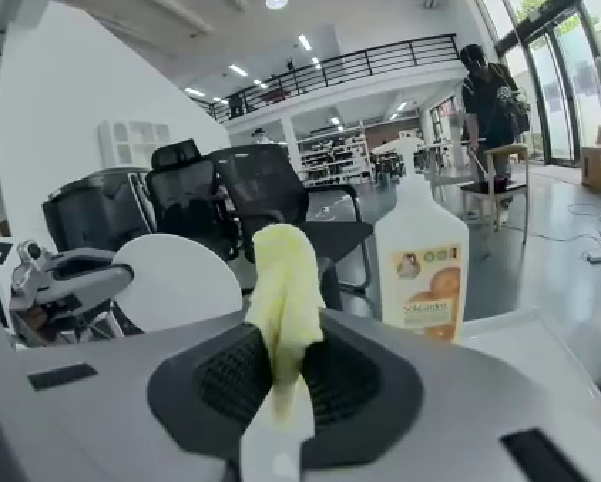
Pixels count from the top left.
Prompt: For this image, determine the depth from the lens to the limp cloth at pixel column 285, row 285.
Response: 10.0 cm.

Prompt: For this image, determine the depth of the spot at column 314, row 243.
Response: 96.7 cm.

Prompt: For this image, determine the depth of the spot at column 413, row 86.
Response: 428.1 cm.

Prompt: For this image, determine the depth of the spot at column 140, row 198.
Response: 119.9 cm.

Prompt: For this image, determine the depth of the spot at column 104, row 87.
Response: 160.5 cm.

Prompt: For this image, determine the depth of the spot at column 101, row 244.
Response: 97.2 cm.

